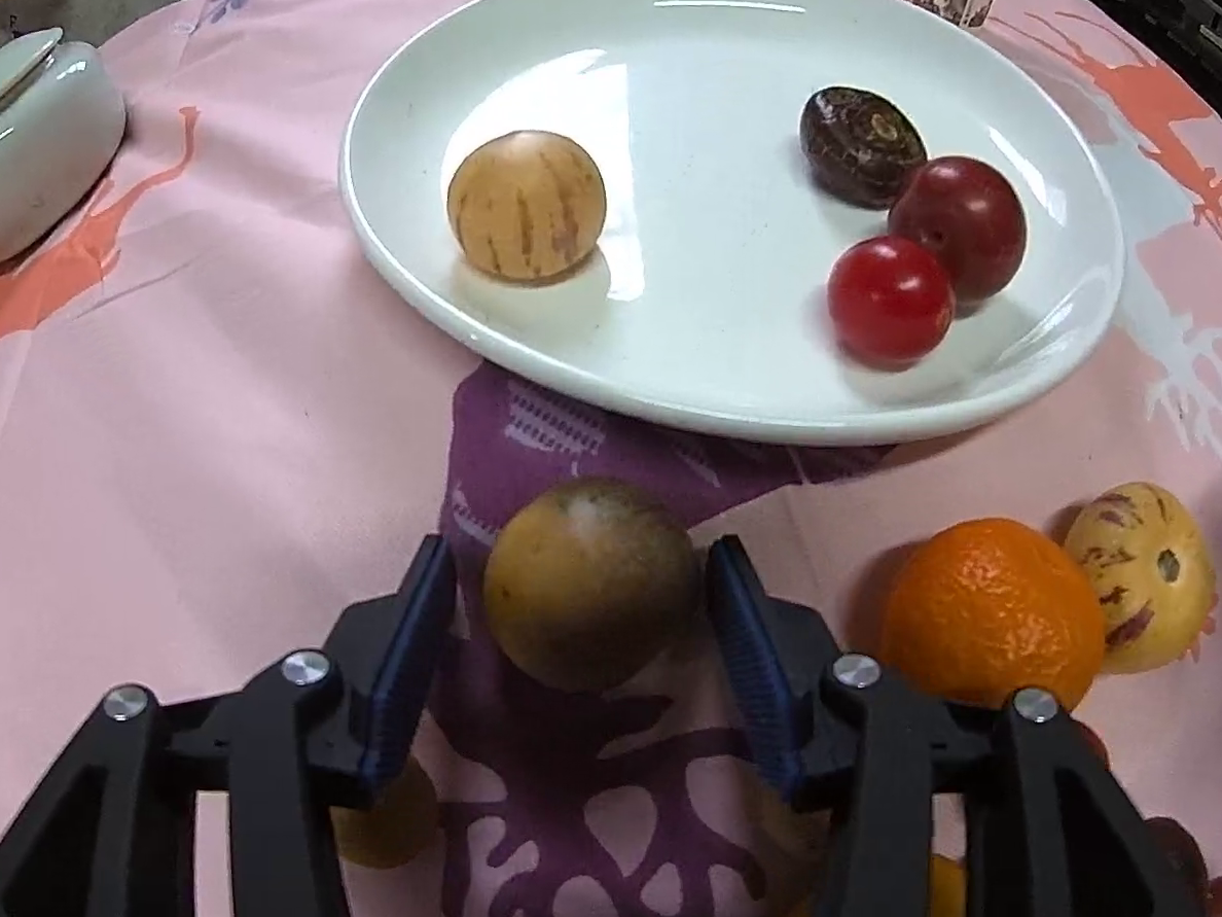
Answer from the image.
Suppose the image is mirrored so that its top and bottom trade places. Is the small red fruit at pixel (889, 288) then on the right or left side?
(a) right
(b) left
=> a
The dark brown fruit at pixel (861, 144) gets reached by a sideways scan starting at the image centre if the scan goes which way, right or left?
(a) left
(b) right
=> b
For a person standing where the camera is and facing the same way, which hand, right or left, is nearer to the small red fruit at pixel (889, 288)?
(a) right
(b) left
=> a
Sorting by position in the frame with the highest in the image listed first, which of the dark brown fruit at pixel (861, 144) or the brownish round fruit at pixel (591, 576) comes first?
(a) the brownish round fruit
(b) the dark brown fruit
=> b
